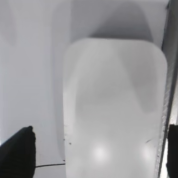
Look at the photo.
The approach-axis offset between the TCP and the eraser seen at (113,124) is 3.8 centimetres.
The off-center distance of the eraser seen at (113,124) from the gripper centerline is 1.0 centimetres right.
